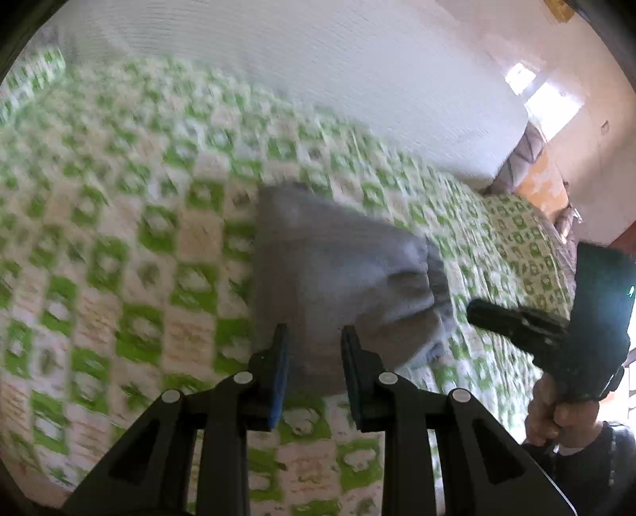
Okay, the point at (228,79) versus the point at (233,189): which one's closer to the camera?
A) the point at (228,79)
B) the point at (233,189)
B) the point at (233,189)
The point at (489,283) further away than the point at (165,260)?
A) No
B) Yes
B) Yes
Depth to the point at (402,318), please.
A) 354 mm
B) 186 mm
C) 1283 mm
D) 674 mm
B) 186 mm
